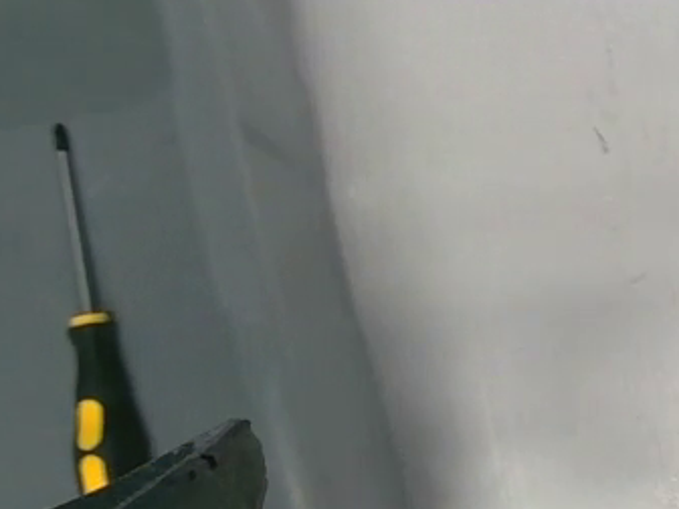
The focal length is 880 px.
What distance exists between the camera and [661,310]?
391 mm

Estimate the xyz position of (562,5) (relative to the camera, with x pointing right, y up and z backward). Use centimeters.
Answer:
(10.9, 12.2, -42.1)

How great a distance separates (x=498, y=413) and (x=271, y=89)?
177 millimetres

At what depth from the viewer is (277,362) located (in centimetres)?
26.3

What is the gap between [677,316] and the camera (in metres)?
0.388

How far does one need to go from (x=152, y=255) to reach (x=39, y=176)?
0.235 feet

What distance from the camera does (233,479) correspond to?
138 millimetres

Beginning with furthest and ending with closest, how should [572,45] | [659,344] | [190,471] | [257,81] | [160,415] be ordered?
[160,415] → [572,45] → [659,344] → [257,81] → [190,471]

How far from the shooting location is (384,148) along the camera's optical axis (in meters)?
0.436

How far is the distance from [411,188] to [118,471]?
0.192 meters

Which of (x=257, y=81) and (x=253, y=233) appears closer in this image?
(x=253, y=233)

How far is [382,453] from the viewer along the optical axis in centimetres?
39.3

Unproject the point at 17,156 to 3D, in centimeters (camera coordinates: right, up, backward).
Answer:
(-15.7, 4.8, -48.4)

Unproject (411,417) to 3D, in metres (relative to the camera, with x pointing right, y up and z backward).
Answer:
(0.035, -0.078, -0.417)

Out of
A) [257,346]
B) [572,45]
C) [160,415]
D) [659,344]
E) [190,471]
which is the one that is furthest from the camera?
[160,415]

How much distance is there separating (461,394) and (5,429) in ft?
0.760

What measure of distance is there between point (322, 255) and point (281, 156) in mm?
49

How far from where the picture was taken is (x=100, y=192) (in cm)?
47.1

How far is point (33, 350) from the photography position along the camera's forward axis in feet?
1.548

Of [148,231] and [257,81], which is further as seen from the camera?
[148,231]

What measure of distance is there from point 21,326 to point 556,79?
0.965 feet

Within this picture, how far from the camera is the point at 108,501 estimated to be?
4.35 inches

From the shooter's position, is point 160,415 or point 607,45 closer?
point 607,45
